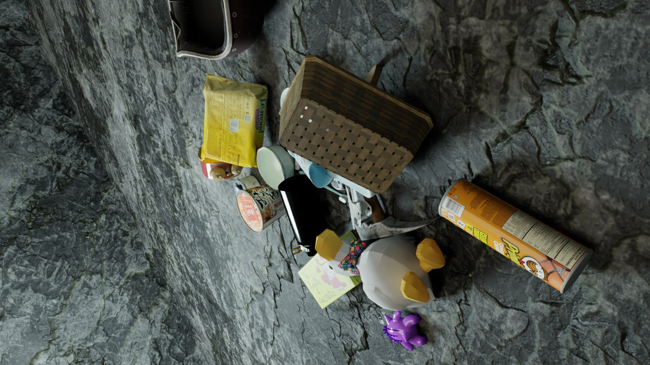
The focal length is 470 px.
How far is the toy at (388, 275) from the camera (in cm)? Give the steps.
Opposite edges: (315, 249), (445, 261)
True span across the view ~ 26.3 cm
Apparent span = sqrt((445 - 315)**2 + (261 - 249)**2) = 131 px
Depth = focal length * true span / apparent span = 470 * 26.3 / 131 = 94.4 cm
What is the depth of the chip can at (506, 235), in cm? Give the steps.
Opposite edges: (444, 192), (580, 274)
True span across the view ~ 24.4 cm
Apparent span = sqrt((580 - 444)**2 + (274 - 192)**2) = 159 px
Depth = focal length * true span / apparent span = 470 * 24.4 / 159 = 72.1 cm
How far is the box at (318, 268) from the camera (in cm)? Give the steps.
Opposite edges: (299, 277), (356, 238)
True span across the view ~ 17.0 cm
Apparent span = sqrt((356 - 299)**2 + (277 - 238)**2) = 69 px
Depth = focal length * true span / apparent span = 470 * 17.0 / 69 = 115.8 cm
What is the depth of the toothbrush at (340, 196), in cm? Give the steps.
Opposite edges: (300, 170), (347, 202)
True span across the view ~ 13.6 cm
Apparent span = sqrt((347 - 300)**2 + (202 - 170)**2) = 57 px
Depth = focal length * true span / apparent span = 470 * 13.6 / 57 = 112.1 cm
